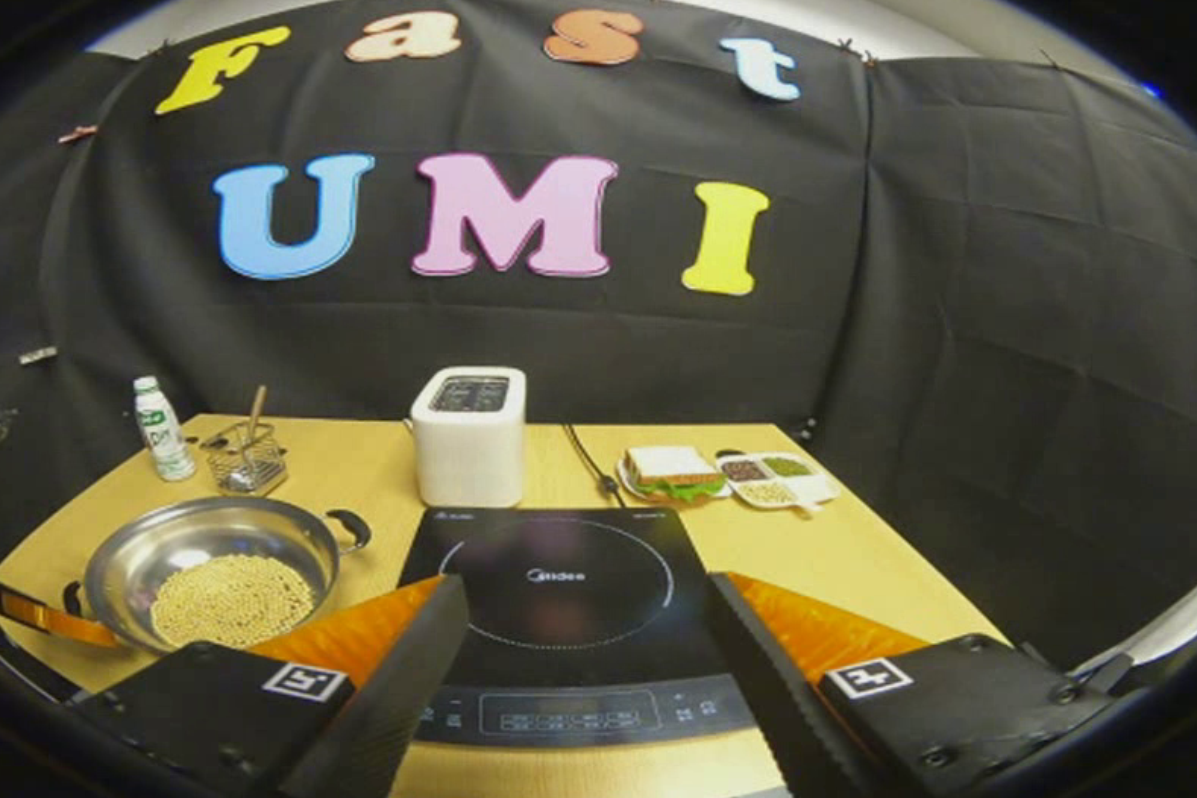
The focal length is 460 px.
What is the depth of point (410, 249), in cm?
79.2
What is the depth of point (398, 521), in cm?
53.1
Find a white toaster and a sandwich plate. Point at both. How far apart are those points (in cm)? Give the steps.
White toaster: at (469, 436), depth ~ 48.3 cm
Sandwich plate: at (674, 471), depth ~ 57.9 cm
Difference in the image plane ~ 24.3 cm
Depth difference = 57.9 - 48.3 = 9.6 cm
Distance = sqrt(difference in the image plane**2 + depth difference**2) = sqrt(24.3**2 + 9.6**2) = 26.1 cm
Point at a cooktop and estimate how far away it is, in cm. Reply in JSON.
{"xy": [560, 587], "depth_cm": 37.7}
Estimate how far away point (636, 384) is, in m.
0.98
